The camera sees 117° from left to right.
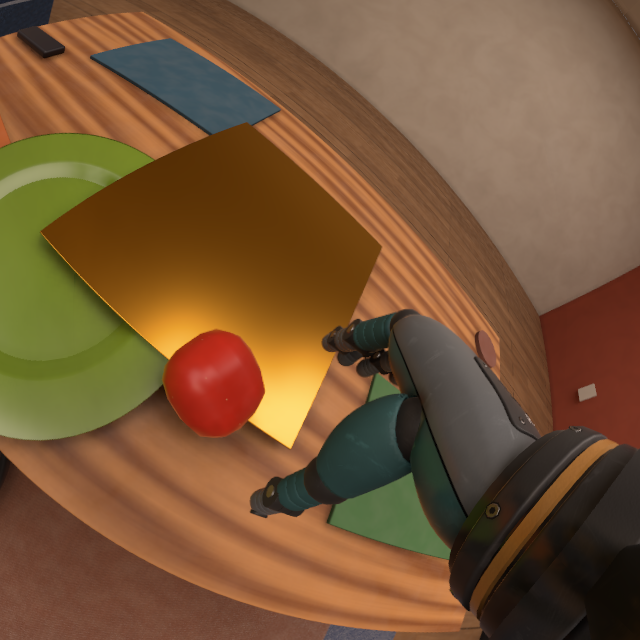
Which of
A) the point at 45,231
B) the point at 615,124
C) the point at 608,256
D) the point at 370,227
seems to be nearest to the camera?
the point at 45,231

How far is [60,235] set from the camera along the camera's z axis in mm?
227

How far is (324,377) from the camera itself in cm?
36.2

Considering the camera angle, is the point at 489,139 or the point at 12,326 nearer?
the point at 12,326

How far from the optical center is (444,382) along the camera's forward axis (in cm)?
9.0

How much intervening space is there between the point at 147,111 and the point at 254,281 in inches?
13.91

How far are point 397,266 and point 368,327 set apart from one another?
1.565ft

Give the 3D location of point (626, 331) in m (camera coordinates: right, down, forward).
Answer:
(3.392, 0.127, 2.301)

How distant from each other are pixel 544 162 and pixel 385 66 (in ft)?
6.343

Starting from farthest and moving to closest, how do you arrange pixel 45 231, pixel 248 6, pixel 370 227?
pixel 248 6 → pixel 370 227 → pixel 45 231

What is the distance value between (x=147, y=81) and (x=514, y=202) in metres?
3.636

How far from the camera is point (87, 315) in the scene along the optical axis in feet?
0.785

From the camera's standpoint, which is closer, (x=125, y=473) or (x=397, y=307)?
(x=125, y=473)

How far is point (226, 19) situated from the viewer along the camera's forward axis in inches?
73.72

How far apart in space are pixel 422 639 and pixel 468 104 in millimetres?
3992

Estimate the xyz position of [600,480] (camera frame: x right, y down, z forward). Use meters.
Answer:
(0.054, 0.031, 0.038)

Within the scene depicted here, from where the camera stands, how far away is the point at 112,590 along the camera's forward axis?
0.396 m

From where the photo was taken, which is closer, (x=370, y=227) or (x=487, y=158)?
(x=370, y=227)

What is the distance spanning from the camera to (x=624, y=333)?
7.596ft

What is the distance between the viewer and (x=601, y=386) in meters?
2.275

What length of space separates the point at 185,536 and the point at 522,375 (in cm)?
280.6

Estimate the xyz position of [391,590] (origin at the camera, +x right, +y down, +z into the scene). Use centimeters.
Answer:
(9.7, 36.9, 30.9)

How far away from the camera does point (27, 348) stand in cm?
19.1
